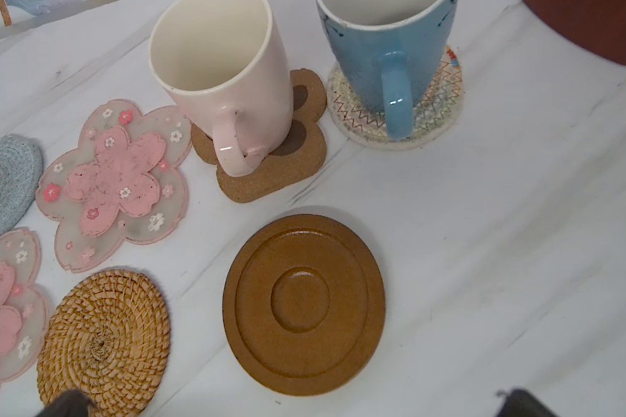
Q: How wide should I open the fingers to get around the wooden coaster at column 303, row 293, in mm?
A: Approximately 108 mm
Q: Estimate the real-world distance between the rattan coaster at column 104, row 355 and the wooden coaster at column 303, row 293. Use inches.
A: Approximately 6.0 in
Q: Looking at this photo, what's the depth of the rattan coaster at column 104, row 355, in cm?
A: Approximately 30.1 cm
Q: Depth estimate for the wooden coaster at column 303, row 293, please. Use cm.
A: Approximately 28.0 cm
